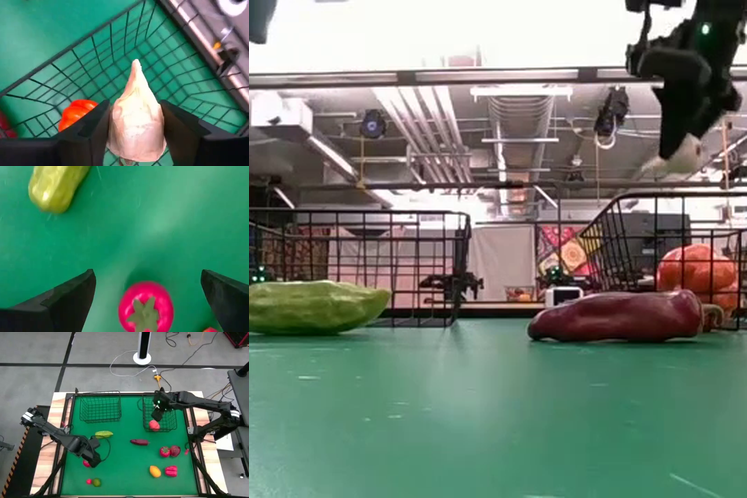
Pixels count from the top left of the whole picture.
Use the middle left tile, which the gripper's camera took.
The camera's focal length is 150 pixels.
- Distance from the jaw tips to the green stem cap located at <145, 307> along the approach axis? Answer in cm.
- 3.2 cm.
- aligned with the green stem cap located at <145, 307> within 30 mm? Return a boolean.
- False
